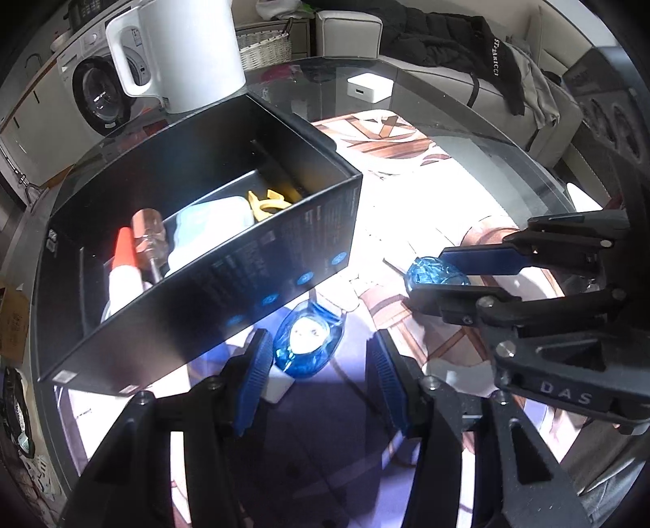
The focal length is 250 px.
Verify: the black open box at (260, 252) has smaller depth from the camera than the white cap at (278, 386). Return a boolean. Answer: True
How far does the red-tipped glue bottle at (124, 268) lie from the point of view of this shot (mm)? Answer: Approximately 111 mm.
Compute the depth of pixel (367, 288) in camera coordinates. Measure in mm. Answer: Approximately 148 mm.
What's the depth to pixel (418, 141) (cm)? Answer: Approximately 22.1 cm.
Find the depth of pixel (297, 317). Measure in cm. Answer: Approximately 12.4 cm.
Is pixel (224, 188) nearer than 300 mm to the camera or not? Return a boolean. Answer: True
